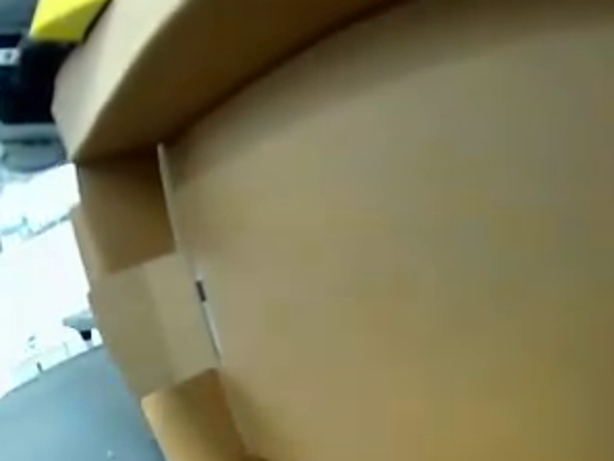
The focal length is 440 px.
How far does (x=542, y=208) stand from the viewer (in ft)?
0.22

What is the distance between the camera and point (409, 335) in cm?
9.6

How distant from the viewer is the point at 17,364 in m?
2.11

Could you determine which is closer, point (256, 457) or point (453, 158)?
point (453, 158)

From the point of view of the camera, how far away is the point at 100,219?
0.498ft

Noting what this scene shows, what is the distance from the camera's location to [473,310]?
83mm

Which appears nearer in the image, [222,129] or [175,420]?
[222,129]

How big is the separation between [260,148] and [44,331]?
296.5 centimetres

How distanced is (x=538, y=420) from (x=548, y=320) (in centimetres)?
2.4

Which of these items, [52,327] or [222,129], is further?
[52,327]

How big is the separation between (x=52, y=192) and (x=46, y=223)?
0.534 ft

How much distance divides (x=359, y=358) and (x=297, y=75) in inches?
2.96

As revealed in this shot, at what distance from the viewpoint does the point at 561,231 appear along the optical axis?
6.5cm

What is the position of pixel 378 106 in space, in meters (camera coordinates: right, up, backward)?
(0.014, 0.027, -0.090)

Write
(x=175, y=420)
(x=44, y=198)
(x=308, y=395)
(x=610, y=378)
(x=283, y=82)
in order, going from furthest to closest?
(x=44, y=198) → (x=175, y=420) → (x=308, y=395) → (x=283, y=82) → (x=610, y=378)

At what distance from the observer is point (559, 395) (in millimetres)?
69

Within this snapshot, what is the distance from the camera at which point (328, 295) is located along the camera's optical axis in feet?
0.38

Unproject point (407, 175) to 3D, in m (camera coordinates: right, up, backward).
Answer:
(0.020, 0.012, -0.088)

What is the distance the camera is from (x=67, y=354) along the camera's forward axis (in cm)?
226.3

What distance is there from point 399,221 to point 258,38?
53mm

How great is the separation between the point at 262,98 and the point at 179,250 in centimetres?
8.0

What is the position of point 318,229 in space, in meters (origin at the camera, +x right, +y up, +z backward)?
(0.003, 0.000, -0.112)

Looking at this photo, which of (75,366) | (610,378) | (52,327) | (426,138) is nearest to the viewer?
(610,378)
